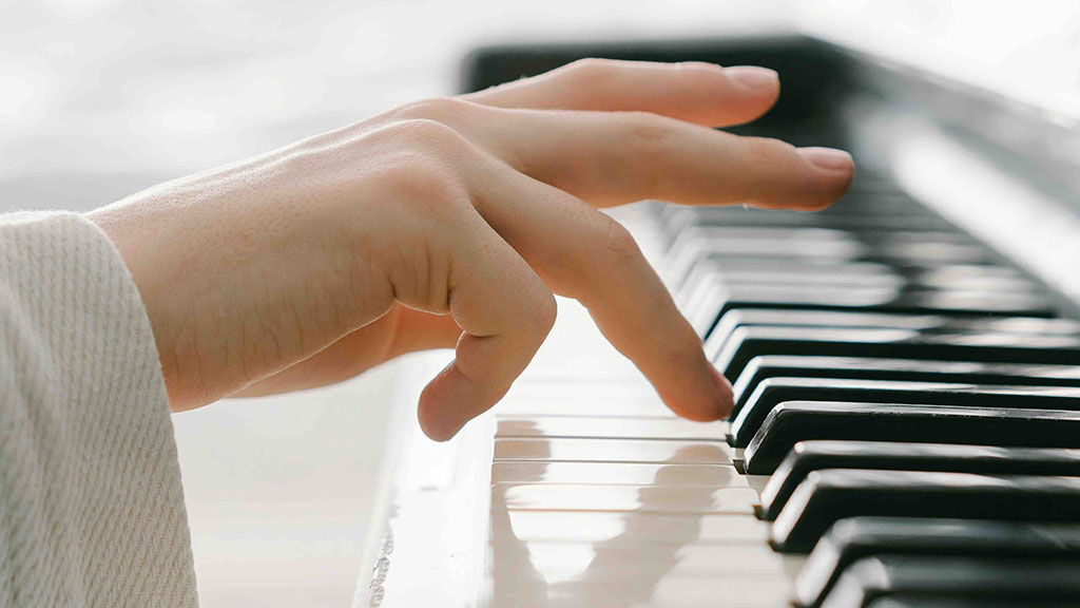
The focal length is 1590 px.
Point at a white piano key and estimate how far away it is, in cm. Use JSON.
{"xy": [643, 559], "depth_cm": 29.6}
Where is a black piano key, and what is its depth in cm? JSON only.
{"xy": [885, 299], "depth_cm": 39.3}
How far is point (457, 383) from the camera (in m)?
0.316
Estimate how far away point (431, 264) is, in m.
0.309
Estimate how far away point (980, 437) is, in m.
0.318
